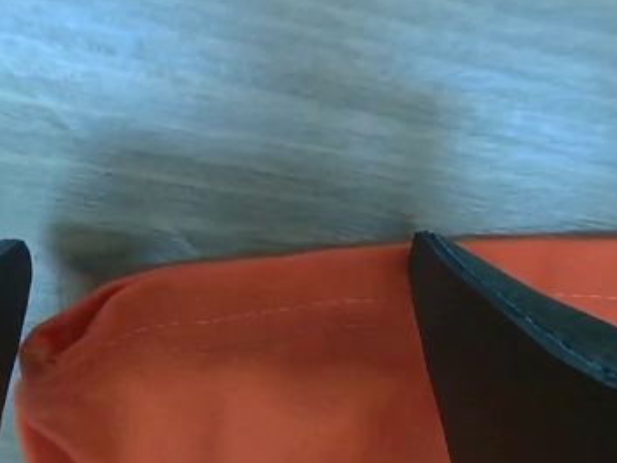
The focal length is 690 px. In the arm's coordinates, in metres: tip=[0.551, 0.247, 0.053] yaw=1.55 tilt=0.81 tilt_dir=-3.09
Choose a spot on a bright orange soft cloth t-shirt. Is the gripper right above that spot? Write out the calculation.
Bright orange soft cloth t-shirt: at (228, 418)
Going straight down, the gripper lands at: (225, 237)
Offset right in the image ≈ 0.001 m
Offset up in the image ≈ -0.042 m
Image right, in the arm's axes = (cos(yaw), sin(yaw)) = (cos(1.55), sin(1.55)) = (0.021, 1.000)
Image up, in the arm's axes = (-sin(yaw), cos(yaw)) = (-1.000, 0.021)
Move = offset right × image right + offset up × image up = 0.001 × (0.021, 1.000) + (-0.042) × (-1.000, 0.021) = (0.042, 0.000) m
Target = tip + move = (0.551, 0.247) + (0.042, 0.000) = (0.593, 0.247) m
Distance to move = √(0.042² + 0.000²) = 0.042 m
Lined up (within 0.02 m)? 0.042 ≥ 0.02, so no
